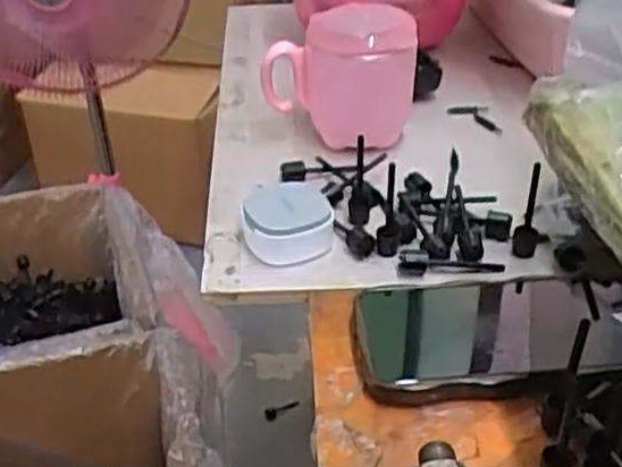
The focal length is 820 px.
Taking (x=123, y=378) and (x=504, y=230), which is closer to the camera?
(x=504, y=230)

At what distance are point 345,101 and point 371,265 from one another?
0.427ft

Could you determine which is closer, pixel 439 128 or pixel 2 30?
pixel 439 128

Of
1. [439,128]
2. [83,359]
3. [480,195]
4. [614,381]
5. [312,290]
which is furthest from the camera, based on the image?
[83,359]

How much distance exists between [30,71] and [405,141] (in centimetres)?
64.7

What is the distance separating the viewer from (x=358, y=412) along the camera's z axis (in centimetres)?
40.4

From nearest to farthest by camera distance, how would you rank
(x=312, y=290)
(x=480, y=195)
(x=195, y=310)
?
(x=312, y=290) → (x=480, y=195) → (x=195, y=310)

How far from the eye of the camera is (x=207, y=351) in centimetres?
104.7

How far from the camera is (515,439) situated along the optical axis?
38.7 centimetres

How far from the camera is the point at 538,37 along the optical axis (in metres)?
0.652

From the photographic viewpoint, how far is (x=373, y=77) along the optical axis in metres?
0.550

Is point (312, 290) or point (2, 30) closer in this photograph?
point (312, 290)

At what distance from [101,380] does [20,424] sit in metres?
0.099

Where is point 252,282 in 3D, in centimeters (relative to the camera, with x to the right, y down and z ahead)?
(-3.5, 2.9, 48.5)

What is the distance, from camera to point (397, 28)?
0.543m

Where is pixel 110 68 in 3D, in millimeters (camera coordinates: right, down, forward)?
(-335, -276, 1355)

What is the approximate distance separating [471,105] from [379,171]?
0.421 ft

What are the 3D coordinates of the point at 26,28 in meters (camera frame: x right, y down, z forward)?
(-0.362, -0.261, 1.029)

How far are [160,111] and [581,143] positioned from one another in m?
1.257

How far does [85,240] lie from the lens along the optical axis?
1.085 m

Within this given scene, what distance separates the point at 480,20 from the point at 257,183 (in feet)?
1.000

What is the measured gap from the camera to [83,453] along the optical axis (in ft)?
2.874

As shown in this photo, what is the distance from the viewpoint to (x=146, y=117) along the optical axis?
5.018ft
